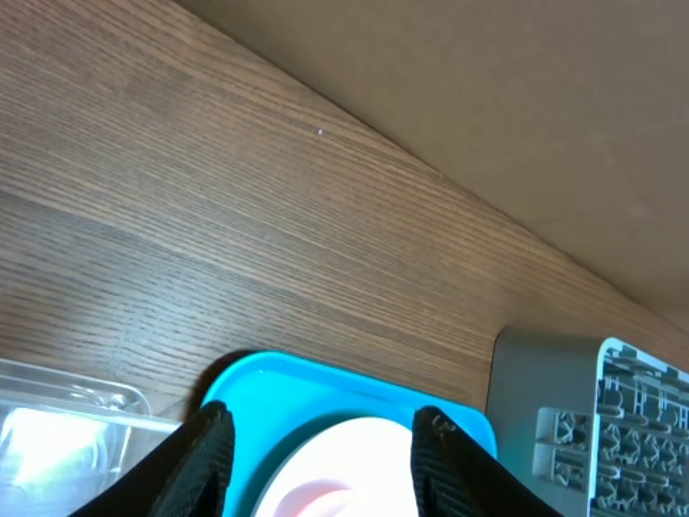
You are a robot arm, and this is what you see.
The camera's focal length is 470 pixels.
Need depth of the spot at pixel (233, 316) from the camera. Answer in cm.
32.5 cm
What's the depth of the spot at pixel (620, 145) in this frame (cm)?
35.8 cm
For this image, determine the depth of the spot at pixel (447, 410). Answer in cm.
42.5 cm
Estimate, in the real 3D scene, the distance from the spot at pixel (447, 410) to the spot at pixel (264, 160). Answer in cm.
27.1 cm
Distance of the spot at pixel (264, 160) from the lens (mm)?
352 mm
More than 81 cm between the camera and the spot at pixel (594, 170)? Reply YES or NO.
NO
